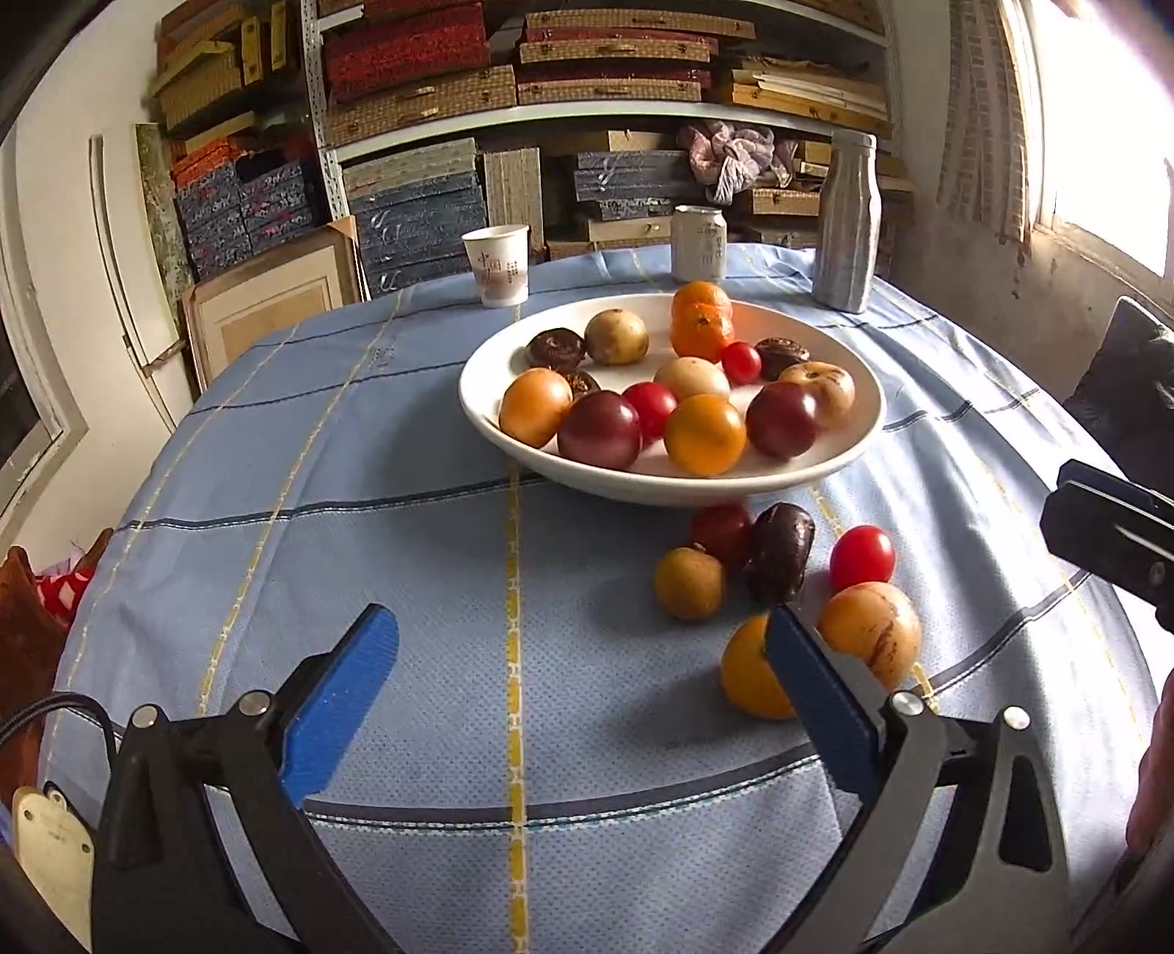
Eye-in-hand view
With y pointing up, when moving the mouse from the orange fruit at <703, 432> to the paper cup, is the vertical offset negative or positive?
Positive
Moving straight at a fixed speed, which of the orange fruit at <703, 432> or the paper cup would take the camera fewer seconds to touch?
The orange fruit
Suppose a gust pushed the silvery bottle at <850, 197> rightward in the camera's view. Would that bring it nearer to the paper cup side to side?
No
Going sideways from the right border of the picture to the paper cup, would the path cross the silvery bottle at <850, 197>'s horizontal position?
Yes
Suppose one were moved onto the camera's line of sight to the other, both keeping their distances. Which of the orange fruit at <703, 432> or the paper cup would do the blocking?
The orange fruit
